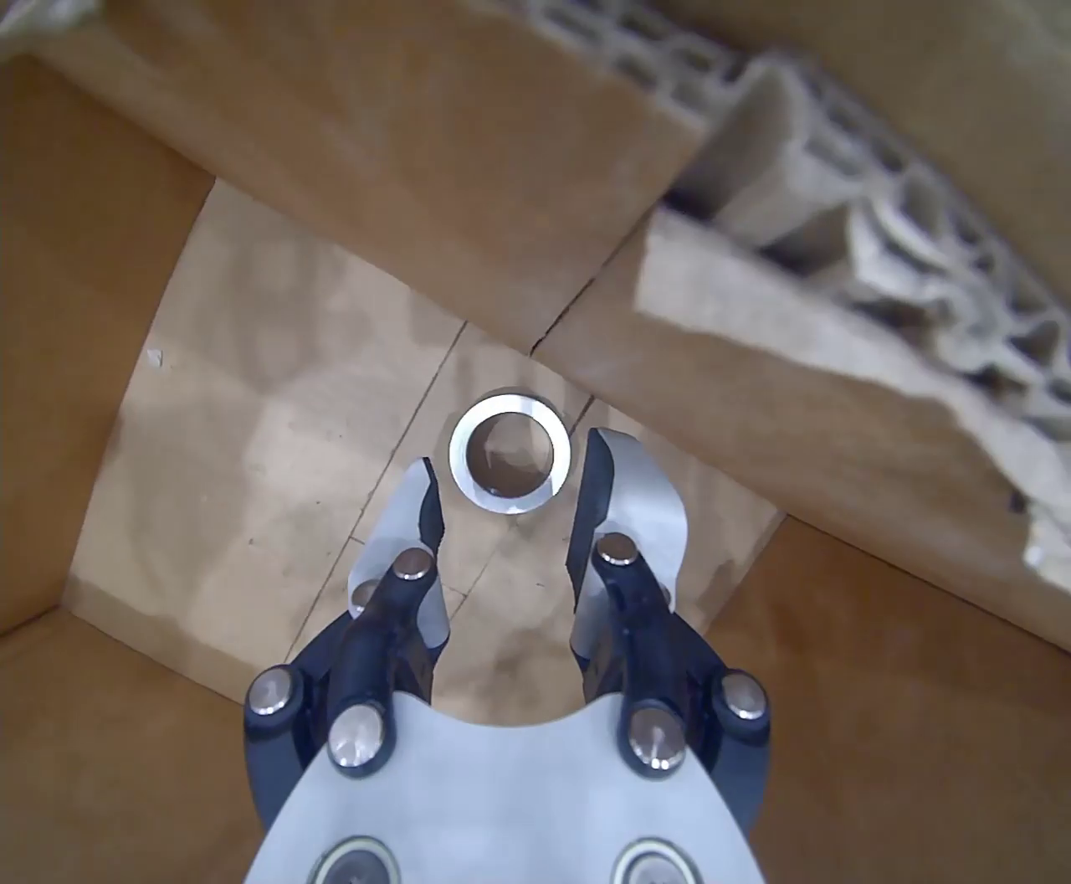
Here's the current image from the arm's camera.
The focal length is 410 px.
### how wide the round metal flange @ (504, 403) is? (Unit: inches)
2.0 inches.

